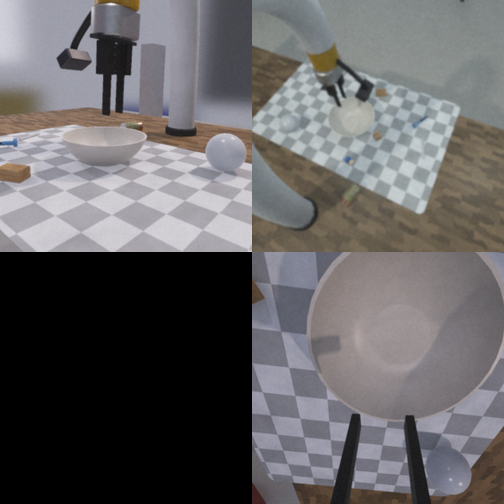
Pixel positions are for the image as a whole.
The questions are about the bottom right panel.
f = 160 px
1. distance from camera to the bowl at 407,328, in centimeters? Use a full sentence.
The distance between the lens and the bowl at 407,328 is 16.8 cm.
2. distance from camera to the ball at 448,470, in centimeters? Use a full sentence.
The distance between the lens and the ball at 448,470 is 22.2 cm.
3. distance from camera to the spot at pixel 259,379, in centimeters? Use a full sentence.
The distance between the lens and the spot at pixel 259,379 is 21.5 cm.
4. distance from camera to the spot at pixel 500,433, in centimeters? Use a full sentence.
The distance between the lens and the spot at pixel 500,433 is 25.2 cm.
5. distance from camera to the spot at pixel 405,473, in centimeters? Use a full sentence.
The distance between the lens and the spot at pixel 405,473 is 32.3 cm.
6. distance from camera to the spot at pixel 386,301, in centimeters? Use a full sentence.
The distance between the lens and the spot at pixel 386,301 is 15.5 cm.
